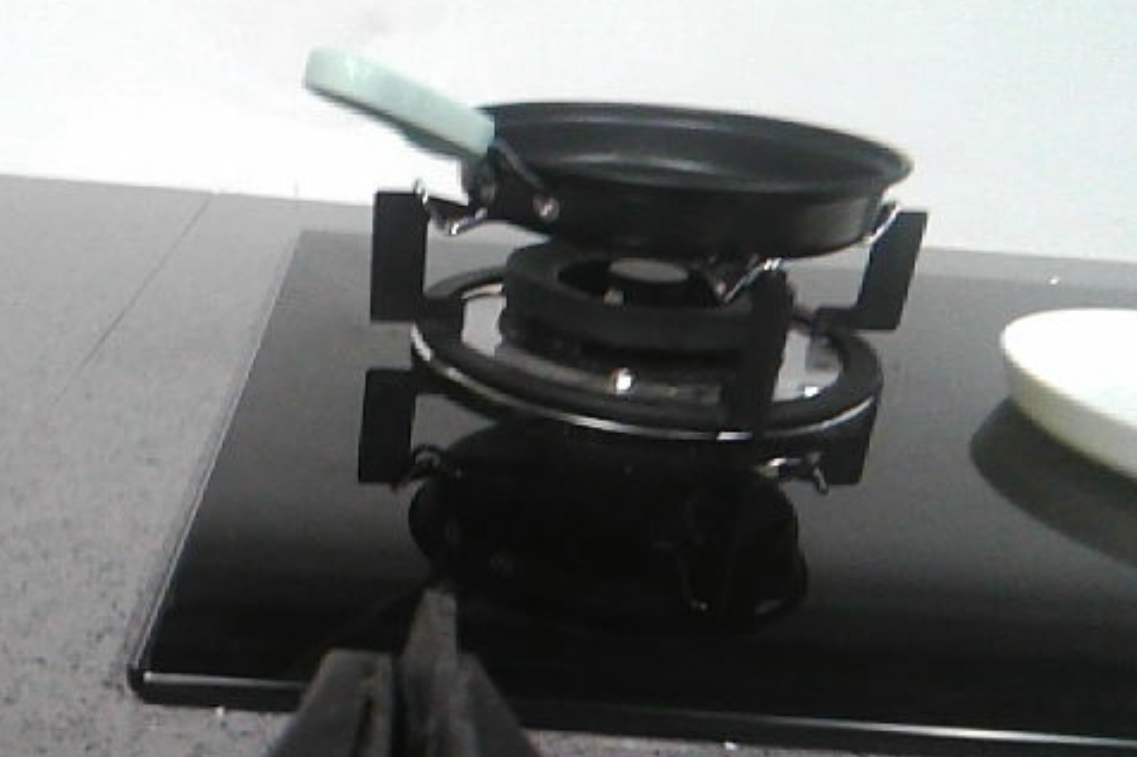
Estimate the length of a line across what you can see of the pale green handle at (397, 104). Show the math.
Physical size ~ 6.1 cm
Opposite edges: (306, 61), (488, 147)
Apparent size = sqrt((488 - 306)**2 + (147 - 61)**2) = 201 px
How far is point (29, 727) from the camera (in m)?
0.233
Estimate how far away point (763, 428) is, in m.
0.384
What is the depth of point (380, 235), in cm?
43.1
